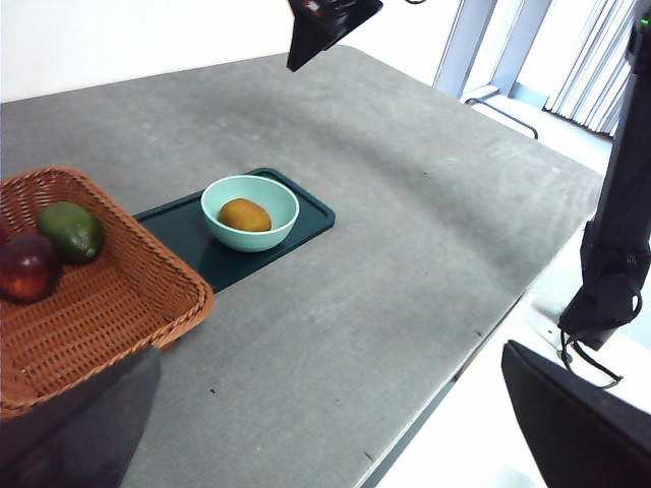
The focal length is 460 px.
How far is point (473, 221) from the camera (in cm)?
75.0
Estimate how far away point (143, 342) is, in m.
0.40
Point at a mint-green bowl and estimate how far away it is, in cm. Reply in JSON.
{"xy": [267, 236], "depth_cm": 55.8}
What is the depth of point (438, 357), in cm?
52.7
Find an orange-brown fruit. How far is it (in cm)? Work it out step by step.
Position in the image: (245, 215)
Edges: (222, 207), (271, 223)
Apparent size = sqrt((271 - 222)^2 + (223 - 207)^2) = 52 px
Real size ≈ 6.5 cm
Depth = focal length * real size / apparent size = 460 * 6.5 / 52 = 57.5 cm
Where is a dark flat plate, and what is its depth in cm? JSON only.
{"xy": [182, 230], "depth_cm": 60.2}
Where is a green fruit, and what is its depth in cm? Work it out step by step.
Position in the image: (72, 230)
Edges: (52, 202), (93, 258)
Apparent size = sqrt((93 - 52)^2 + (258 - 202)^2) = 69 px
Real size ≈ 7.7 cm
Depth = focal length * real size / apparent size = 460 * 7.7 / 69 = 51.3 cm
